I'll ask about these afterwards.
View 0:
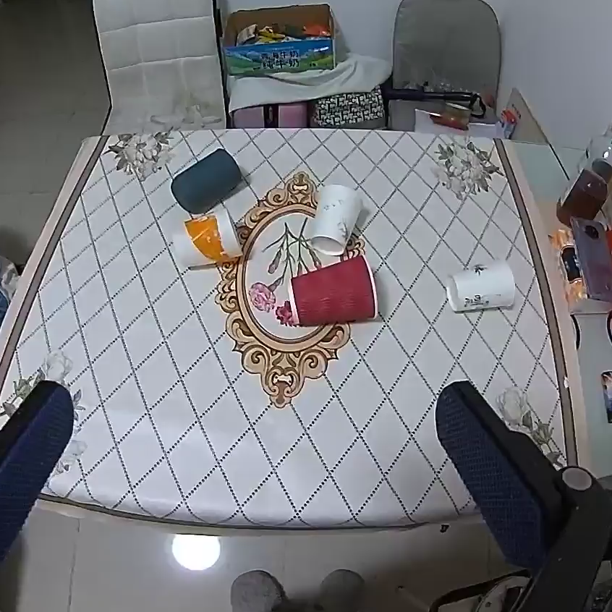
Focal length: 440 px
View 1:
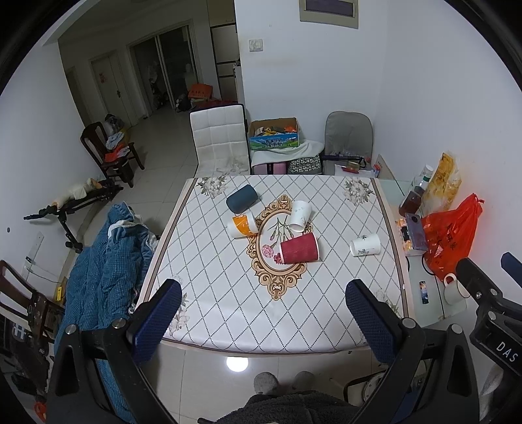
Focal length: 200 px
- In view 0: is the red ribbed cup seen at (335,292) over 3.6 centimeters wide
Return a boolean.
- true
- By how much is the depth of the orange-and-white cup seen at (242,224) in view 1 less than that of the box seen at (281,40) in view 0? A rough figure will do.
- 59 centimeters
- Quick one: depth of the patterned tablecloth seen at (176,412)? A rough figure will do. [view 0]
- 54 centimeters
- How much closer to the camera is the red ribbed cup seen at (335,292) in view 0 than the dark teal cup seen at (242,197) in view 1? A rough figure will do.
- 16 centimeters
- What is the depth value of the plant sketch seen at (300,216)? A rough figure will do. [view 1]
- 64 centimeters
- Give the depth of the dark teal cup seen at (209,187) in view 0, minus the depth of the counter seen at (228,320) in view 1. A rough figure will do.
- 21 centimeters
